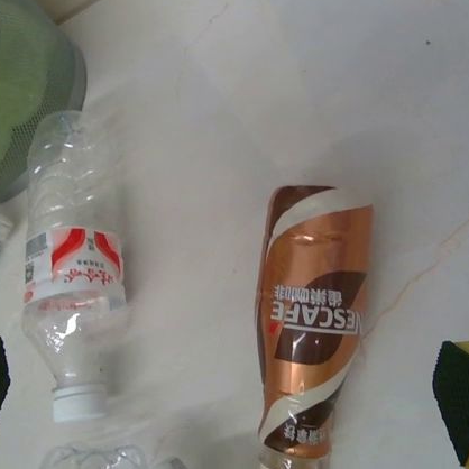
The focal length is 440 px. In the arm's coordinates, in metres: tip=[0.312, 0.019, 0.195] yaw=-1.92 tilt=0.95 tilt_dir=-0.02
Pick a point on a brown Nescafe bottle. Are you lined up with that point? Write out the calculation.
Brown Nescafe bottle: at (314, 258)
Going straight down, the gripper lands at: (339, 381)
Offset right in the picture ≈ -0.003 m
Offset up in the picture ≈ 0.056 m
Picture right, in the arm's axes = (cos(yaw), sin(yaw)) = (cos(-1.92), sin(-1.92)) = (-0.342, -0.940)
Picture up, in the arm's axes = (-sin(yaw), cos(yaw)) = (0.940, -0.342)
Move = offset right × picture right + offset up × picture up = -0.003 × (-0.342, -0.940) + 0.056 × (0.940, -0.342) = (0.054, -0.016) m
Goal = tip + move = (0.312, 0.019) + (0.054, -0.016) = (0.366, 0.003) m
Distance to move = √(0.054² + (-0.016)²) = 0.056 m
Lined up (within 0.02 m)? 0.056 ≥ 0.02, so no
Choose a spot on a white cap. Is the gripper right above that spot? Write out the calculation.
White cap: at (83, 402)
Going straight down, the gripper lands at: (339, 381)
Offset right in the picture ≈ -0.155 m
Offset up in the picture ≈ -0.012 m
Picture right, in the arm's axes = (cos(yaw), sin(yaw)) = (cos(-1.92), sin(-1.92)) = (-0.342, -0.940)
Picture up, in the arm's axes = (-sin(yaw), cos(yaw)) = (0.940, -0.342)
Move = offset right × picture right + offset up × picture up = -0.155 × (-0.342, -0.940) + (-0.012) × (0.940, -0.342) = (0.042, 0.150) m
Goal = tip + move = (0.312, 0.019) + (0.042, 0.150) = (0.354, 0.169) m
Distance to move = √(0.042² + 0.150²) = 0.156 m
Lined up (within 0.02 m)? 0.156 ≥ 0.02, so no
